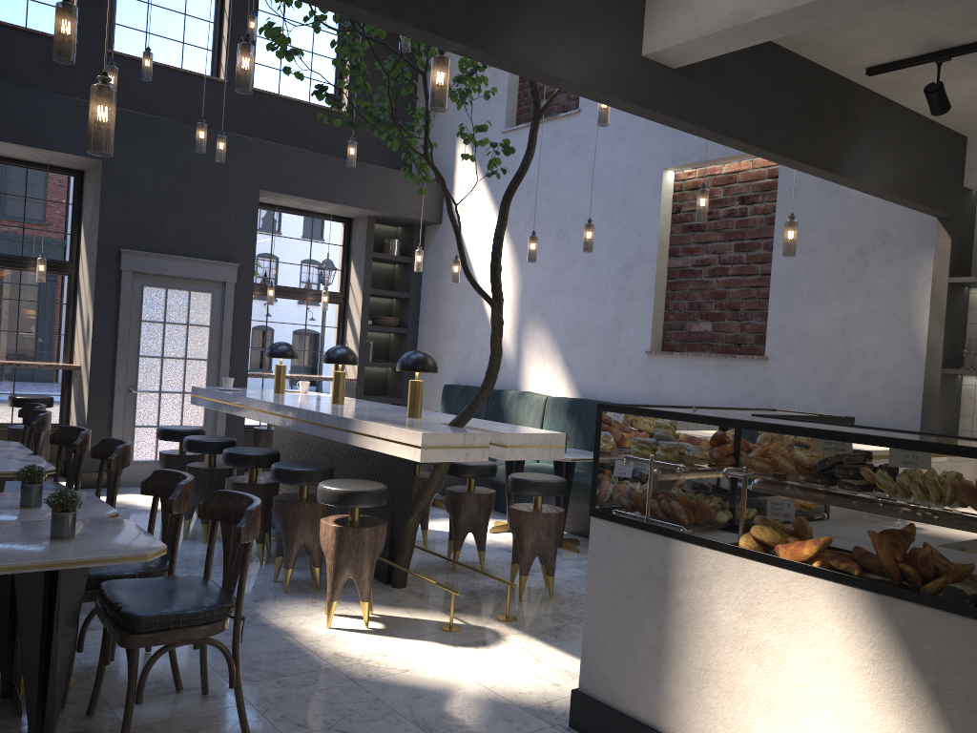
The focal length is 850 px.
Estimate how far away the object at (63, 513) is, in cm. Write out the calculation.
Edge pixels: (63, 487), (63, 539)
True size ≈ 17.4 cm
Size in the image = 539 − 487 = 52 px
Depth = focal length × true size ÷ size in the image = 850 × 17.4 ÷ 52 = 284.4 cm
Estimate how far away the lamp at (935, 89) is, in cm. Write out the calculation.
Edge pixels: (936, 62), (947, 112)
True size ≈ 23.5 cm
Size in the image = √((947 − 936)² + (112 − 62)²) = 51 px
Depth = focal length × true size ÷ size in the image = 850 × 23.5 ÷ 51 = 391.7 cm
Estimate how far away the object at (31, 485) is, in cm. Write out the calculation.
Edge pixels: (31, 464), (31, 507)
True size ≈ 16.9 cm
Size in the image = 507 − 464 = 43 px
Depth = focal length × true size ÷ size in the image = 850 × 16.9 ÷ 43 = 334.1 cm
